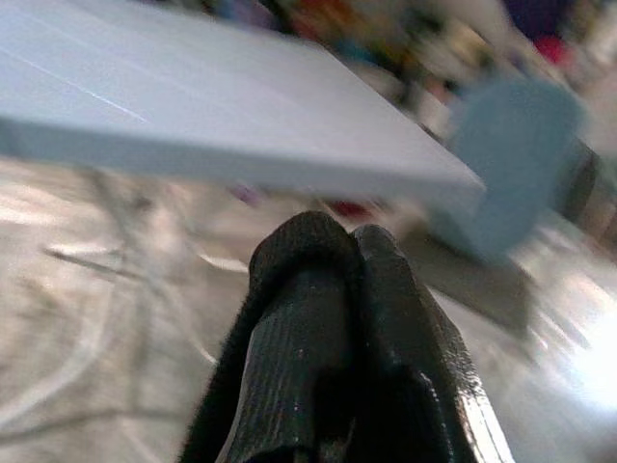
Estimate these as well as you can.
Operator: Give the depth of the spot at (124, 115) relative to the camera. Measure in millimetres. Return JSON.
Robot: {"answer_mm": 360}
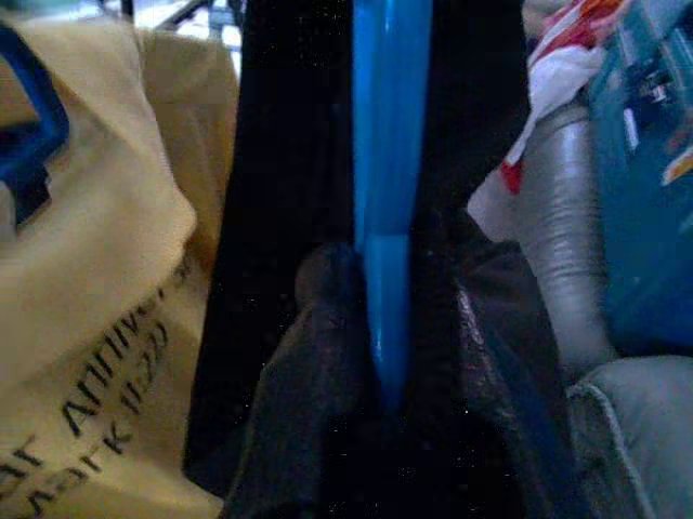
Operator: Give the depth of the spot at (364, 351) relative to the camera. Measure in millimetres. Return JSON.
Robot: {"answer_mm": 66}
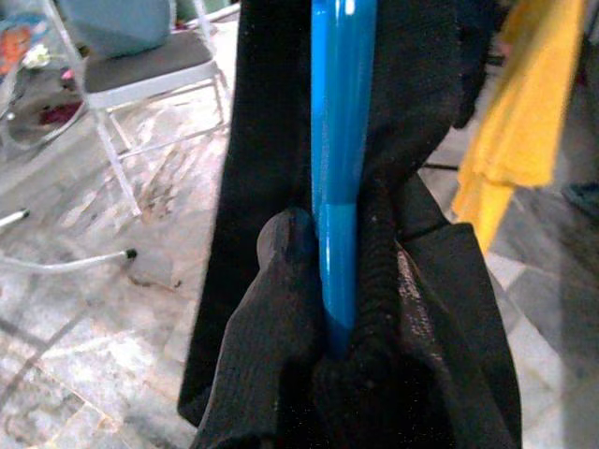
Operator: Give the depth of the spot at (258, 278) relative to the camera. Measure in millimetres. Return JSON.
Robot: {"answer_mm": 70}
